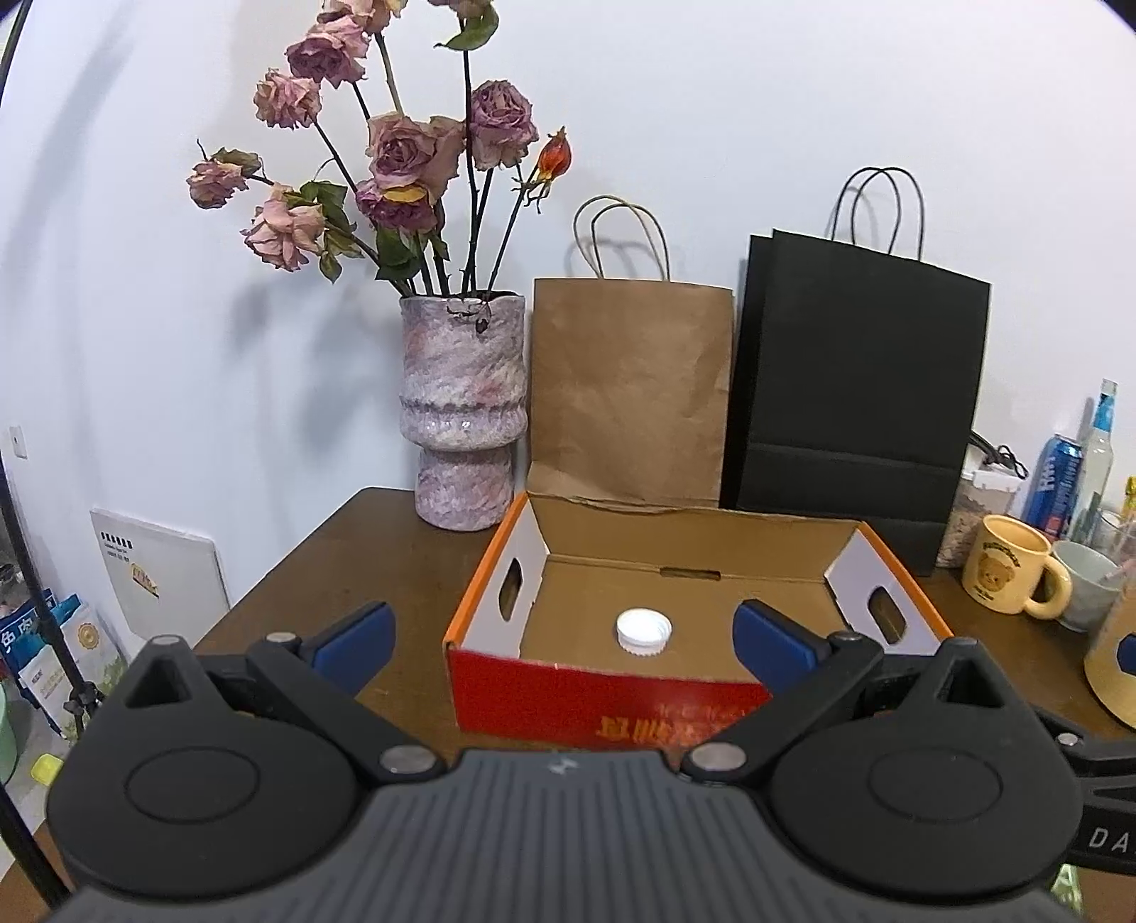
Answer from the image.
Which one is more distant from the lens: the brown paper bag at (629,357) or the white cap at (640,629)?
the brown paper bag
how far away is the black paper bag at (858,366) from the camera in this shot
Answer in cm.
43.8 cm
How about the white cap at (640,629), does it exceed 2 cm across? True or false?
true
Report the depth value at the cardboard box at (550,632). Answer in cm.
39.9 cm
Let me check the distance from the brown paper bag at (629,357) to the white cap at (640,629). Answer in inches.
10.5 in
